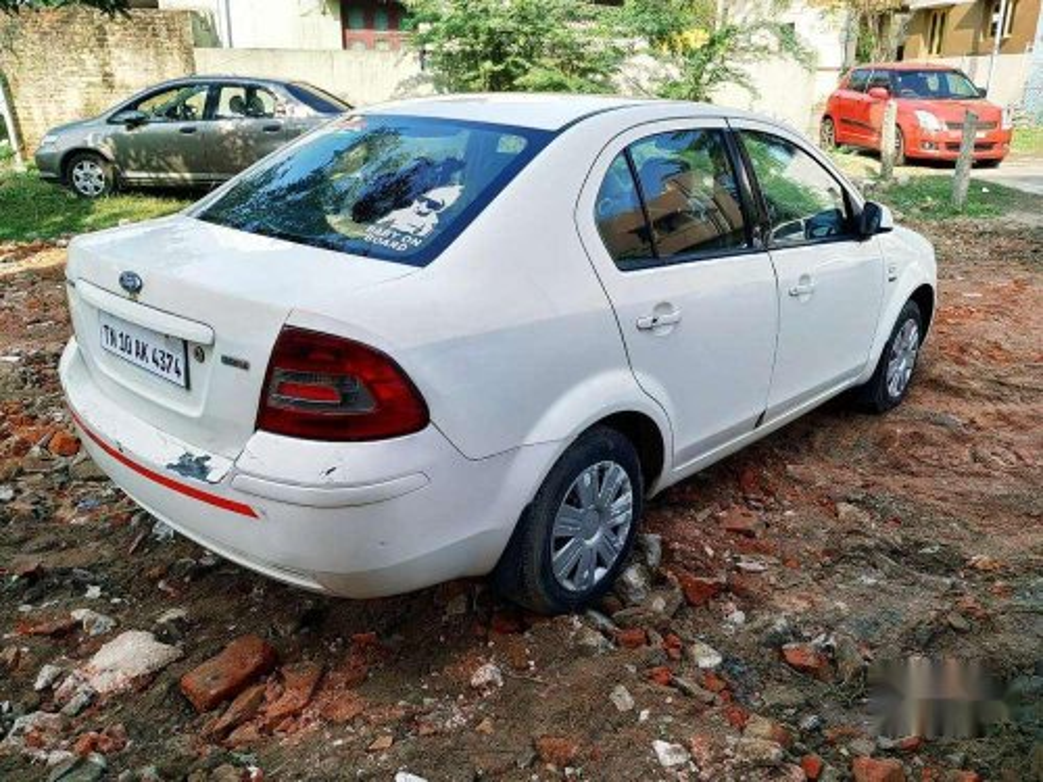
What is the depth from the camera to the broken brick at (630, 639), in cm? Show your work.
Edges: (615, 639), (648, 637)
Actual size parallel to the image plane ≈ 10.5 cm
Size in the image = √((648 − 615)² + (639 − 637)²) = 33 px
Focal length ≈ 890 px
Depth = focal length × actual size ÷ size in the image = 890 × 10.5 ÷ 33 = 283.2 cm
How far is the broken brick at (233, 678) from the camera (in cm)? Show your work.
Edges: (187, 701), (270, 643)
Actual size parallel to the image plane ≈ 29.7 cm
Size in the image = √((270 − 187)² + (701 − 643)²) = 101 px
Depth = focal length × actual size ÷ size in the image = 890 × 29.7 ÷ 101 = 261.7 cm
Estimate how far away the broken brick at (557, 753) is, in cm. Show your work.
Edges: (536, 749), (580, 749)
Actual size parallel to the image plane ≈ 12.0 cm
Size in the image = 580 − 536 = 44 px
Depth = focal length × actual size ÷ size in the image = 890 × 12.0 ÷ 44 = 242.7 cm
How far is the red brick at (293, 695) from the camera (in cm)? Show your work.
Edges: (307, 662), (275, 728)
Actual size parallel to the image plane ≈ 21.6 cm
Size in the image = √((307 − 275)² + (728 − 662)²) = 73 px
Depth = focal length × actual size ÷ size in the image = 890 × 21.6 ÷ 73 = 263.3 cm
